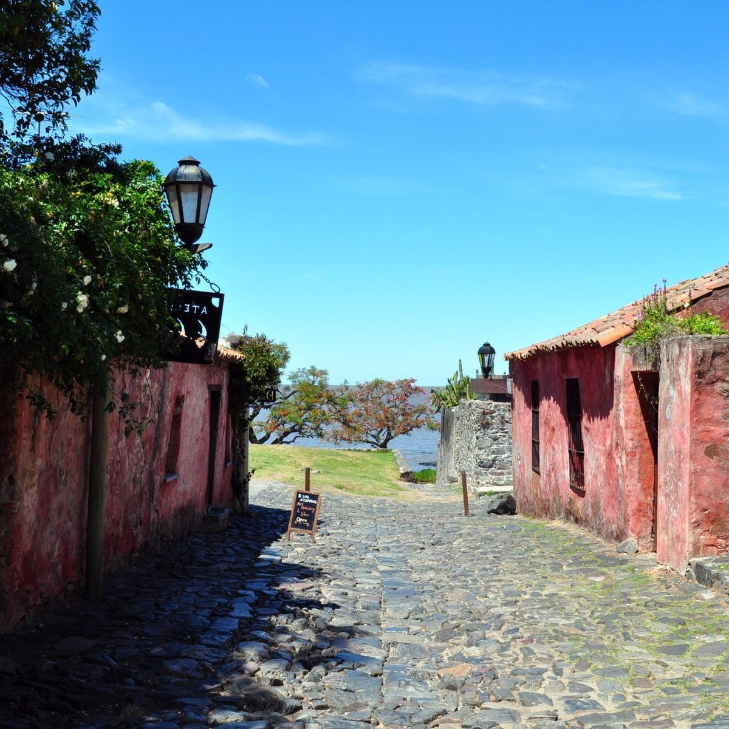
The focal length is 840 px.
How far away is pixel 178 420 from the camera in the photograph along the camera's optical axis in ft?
35.6

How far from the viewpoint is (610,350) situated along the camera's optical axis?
10.9 metres

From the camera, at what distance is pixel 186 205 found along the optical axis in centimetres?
729

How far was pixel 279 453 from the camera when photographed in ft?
88.2

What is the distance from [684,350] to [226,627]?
5086 mm

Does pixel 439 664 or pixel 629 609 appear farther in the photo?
pixel 629 609

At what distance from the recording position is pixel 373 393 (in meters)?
41.5

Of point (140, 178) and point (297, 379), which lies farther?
point (297, 379)

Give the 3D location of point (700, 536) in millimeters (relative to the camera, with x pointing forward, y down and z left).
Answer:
(8086, 1649, -3225)

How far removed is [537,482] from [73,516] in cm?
996

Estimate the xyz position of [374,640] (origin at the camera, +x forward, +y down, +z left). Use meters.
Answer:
(6.85, 2.25, -0.08)

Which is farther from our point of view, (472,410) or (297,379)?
(297,379)

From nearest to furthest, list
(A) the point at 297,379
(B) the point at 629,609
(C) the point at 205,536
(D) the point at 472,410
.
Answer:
(B) the point at 629,609
(C) the point at 205,536
(D) the point at 472,410
(A) the point at 297,379

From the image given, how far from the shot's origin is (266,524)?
14.0 meters

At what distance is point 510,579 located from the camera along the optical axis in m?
9.41

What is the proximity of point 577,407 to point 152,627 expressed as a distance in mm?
8058

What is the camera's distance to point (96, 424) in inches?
281

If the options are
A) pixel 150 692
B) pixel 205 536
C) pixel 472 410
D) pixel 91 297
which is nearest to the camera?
pixel 150 692

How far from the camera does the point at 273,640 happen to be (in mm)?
6523

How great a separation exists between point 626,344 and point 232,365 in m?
7.05

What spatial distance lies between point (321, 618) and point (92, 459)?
240 cm

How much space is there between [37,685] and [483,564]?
656 cm

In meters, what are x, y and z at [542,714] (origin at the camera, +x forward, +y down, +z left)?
(5.15, 2.14, -1.09)
